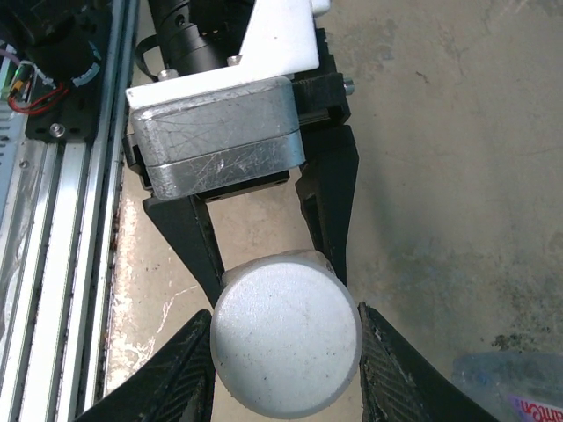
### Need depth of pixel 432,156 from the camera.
~41.3cm

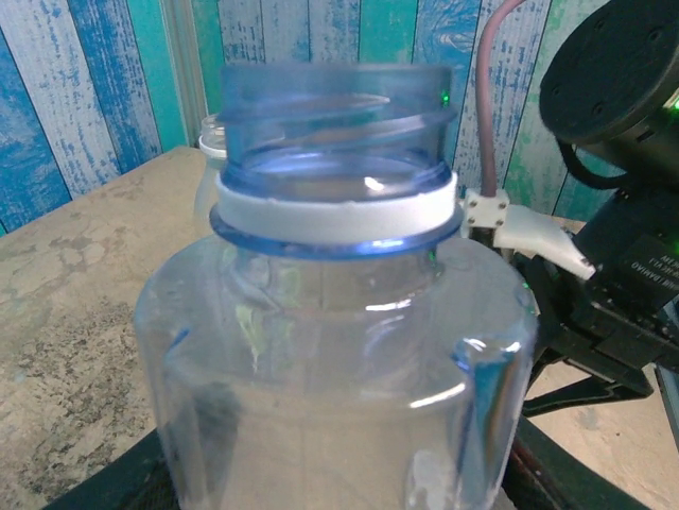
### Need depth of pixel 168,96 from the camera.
~71.5cm

